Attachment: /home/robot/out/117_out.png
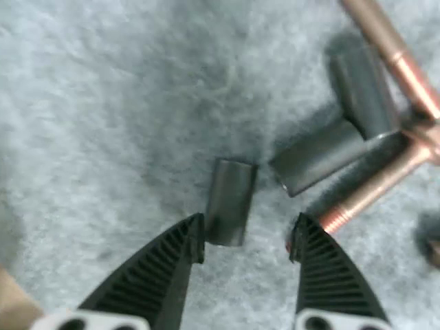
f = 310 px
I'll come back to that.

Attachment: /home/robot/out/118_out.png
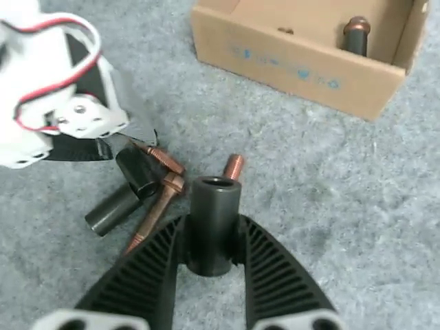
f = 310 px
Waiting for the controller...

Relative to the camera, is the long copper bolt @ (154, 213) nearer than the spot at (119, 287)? no
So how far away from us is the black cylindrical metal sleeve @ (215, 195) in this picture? The z-distance from the camera to the black cylindrical metal sleeve @ (215, 195) is 11.4 cm.
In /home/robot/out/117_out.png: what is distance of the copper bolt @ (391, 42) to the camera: By my estimate, the copper bolt @ (391, 42) is 11.6 cm from the camera.
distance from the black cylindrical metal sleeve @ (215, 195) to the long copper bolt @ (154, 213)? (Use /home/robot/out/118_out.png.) The real-world distance between the black cylindrical metal sleeve @ (215, 195) and the long copper bolt @ (154, 213) is approximately 10.0 cm.
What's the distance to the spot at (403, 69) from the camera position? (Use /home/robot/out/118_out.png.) The spot at (403, 69) has a depth from the camera of 18.6 cm.
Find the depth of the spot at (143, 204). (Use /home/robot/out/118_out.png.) In camera coordinates, the spot at (143, 204) has a depth of 20.8 cm.
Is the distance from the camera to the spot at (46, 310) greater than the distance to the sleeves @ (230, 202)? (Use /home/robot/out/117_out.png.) yes
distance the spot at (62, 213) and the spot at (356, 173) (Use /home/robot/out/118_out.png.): The segment joining the spot at (62, 213) and the spot at (356, 173) has a length of 20.3 cm.
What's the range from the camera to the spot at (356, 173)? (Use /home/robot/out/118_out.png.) In camera coordinates, the spot at (356, 173) has a depth of 21.3 cm.
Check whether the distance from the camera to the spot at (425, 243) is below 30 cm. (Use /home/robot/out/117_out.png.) yes
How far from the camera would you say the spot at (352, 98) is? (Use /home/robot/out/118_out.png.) The distance from the camera to the spot at (352, 98) is 21.9 cm.
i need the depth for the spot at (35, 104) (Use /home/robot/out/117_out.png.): The distance between the lens and the spot at (35, 104) is 14.3 cm.
